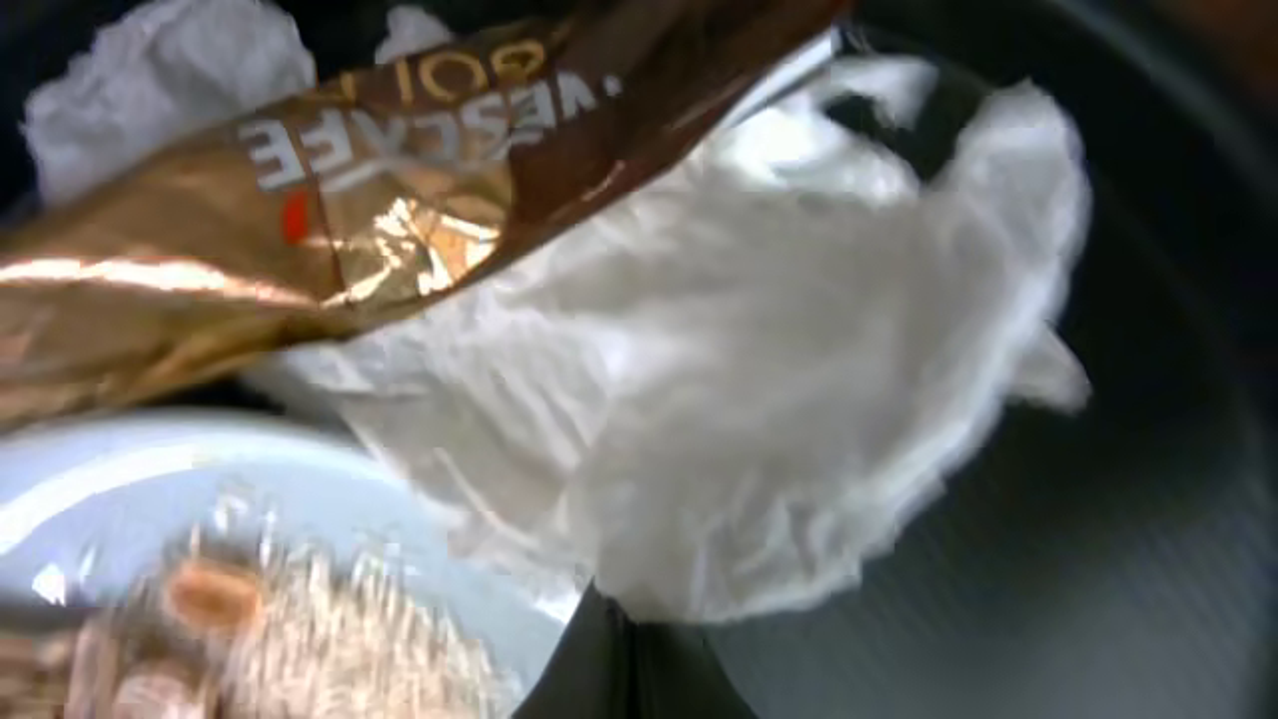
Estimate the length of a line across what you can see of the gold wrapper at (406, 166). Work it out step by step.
True size ≈ 4.4 cm
Endpoints: (369, 68), (454, 292)
Size in pixels = sqrt((454 - 369)^2 + (292 - 68)^2) = 240 px
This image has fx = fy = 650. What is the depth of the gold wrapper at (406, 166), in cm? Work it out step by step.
Distance from the camera = focal length * true size / size in pixels = 650 * 4.4 / 240 = 11.9 cm
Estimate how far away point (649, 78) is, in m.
0.12
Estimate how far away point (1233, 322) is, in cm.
14.3
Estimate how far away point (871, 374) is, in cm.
13.5
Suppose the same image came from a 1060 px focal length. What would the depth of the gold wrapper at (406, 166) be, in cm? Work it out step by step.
Distance from the camera = focal length * true size / size in pixels = 1060 * 4.4 / 240 = 19.4 cm
